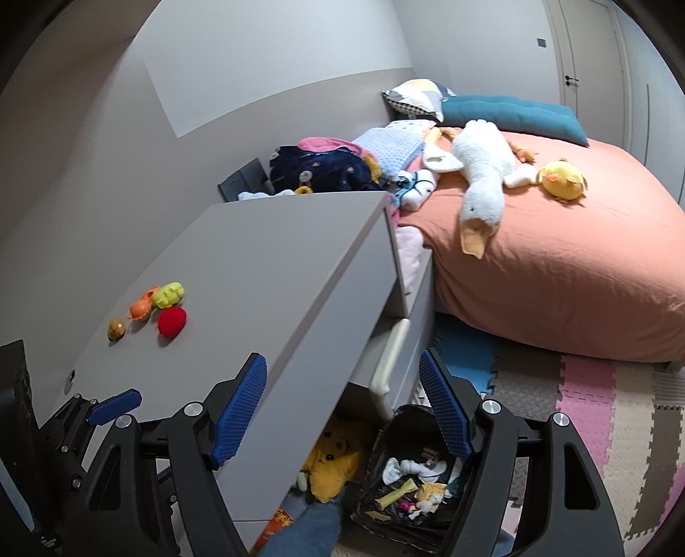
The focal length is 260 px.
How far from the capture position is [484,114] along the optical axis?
1.252 m

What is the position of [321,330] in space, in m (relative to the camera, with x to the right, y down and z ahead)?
(-0.024, 0.046, 0.291)

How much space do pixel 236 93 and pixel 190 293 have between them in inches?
25.41

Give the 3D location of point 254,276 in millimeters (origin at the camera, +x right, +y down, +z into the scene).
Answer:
(-114, -16, 329)

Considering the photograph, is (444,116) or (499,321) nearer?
(499,321)

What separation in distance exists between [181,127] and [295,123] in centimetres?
46.0

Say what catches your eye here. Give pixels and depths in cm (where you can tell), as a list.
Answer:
- yellow chick [561, 180]
- white goose plush [480, 189]: 67.4 cm
- yellow plush [334, 459]: 70.1 cm
- yellow wrapper [396, 493]: 61.7 cm
- drawer [394, 351]: 55.2 cm
- crumpled white tissue [407, 467]: 65.8 cm

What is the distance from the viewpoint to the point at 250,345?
25.0cm

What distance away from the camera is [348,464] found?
69.5 cm

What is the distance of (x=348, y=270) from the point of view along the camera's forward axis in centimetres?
32.3

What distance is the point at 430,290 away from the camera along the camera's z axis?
807 millimetres

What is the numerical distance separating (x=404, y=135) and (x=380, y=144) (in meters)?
0.178

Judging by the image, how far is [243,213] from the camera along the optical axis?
1.641ft

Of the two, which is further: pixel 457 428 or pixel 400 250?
pixel 400 250

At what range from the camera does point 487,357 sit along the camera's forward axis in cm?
87.0

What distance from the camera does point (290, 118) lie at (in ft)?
2.625

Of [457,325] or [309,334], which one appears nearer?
[309,334]

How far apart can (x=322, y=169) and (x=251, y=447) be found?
24.03 inches
